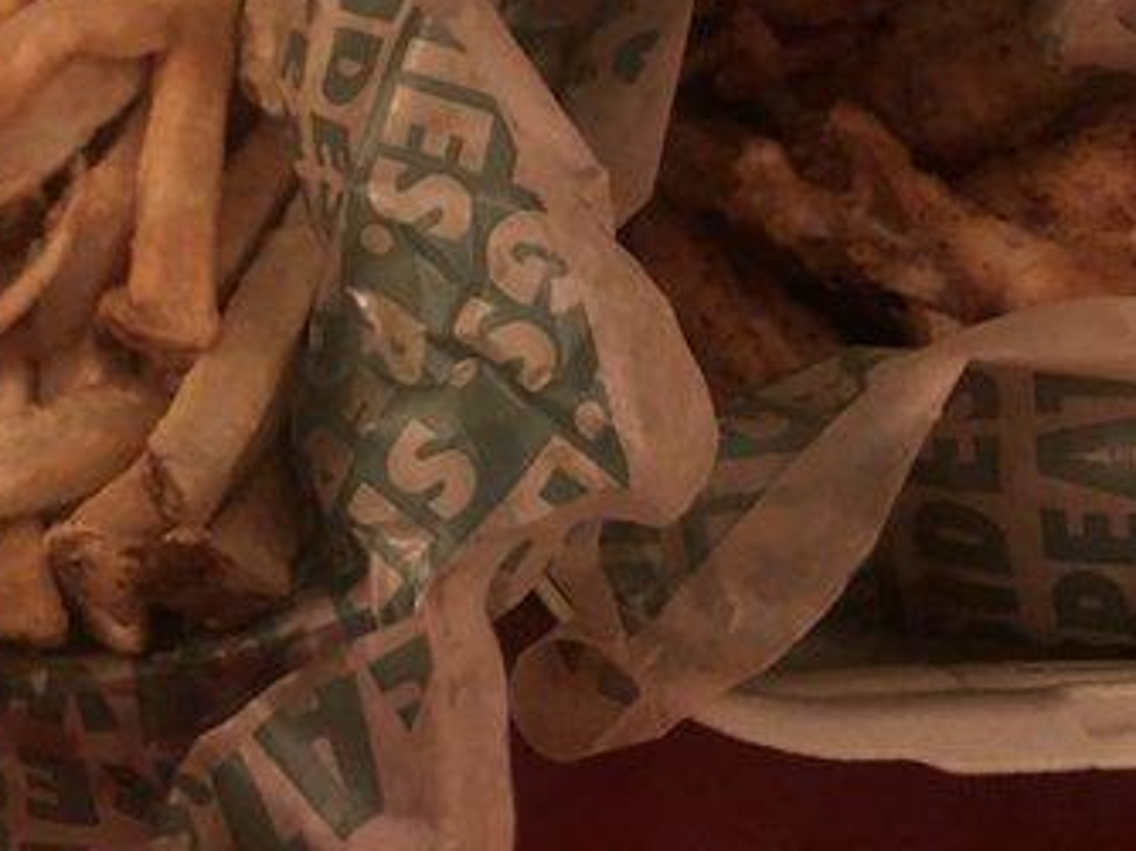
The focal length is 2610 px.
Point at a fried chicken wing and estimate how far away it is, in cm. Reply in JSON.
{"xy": [872, 216], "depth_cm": 44.1}
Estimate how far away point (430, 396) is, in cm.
41.2
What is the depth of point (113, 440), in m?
0.42
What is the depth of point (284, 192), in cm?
45.4
